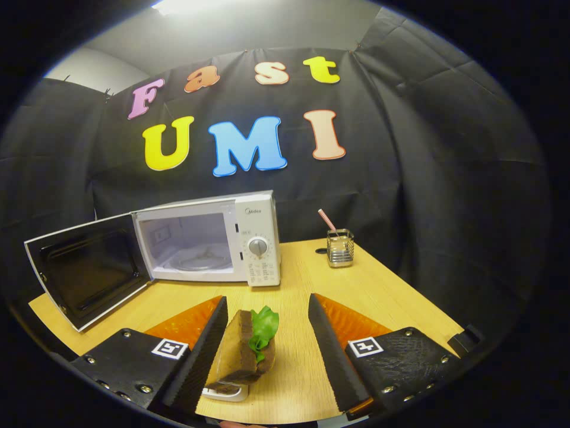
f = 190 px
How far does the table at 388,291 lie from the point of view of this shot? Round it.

0.35 meters

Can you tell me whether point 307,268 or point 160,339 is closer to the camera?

point 160,339

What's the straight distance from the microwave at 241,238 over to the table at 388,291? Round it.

0.35 meters

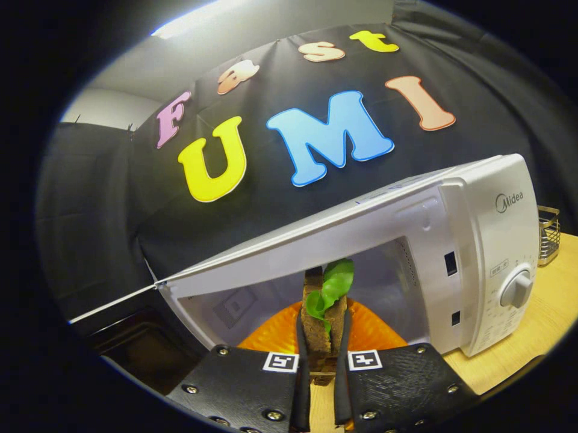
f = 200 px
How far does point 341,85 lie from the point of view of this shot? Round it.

0.51 meters

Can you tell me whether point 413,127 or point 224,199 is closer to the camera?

point 413,127

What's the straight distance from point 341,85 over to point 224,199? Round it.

0.59 meters

